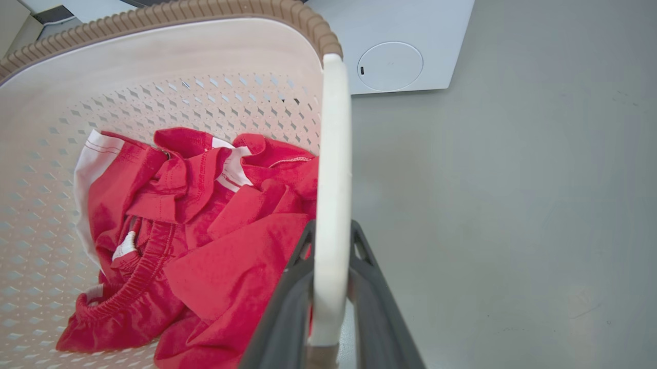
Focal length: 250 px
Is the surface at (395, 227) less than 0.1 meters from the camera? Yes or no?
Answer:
no
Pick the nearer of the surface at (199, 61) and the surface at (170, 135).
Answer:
The surface at (199, 61) is closer to the camera.
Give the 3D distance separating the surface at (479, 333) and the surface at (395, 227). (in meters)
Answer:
Around 0.092 meters.
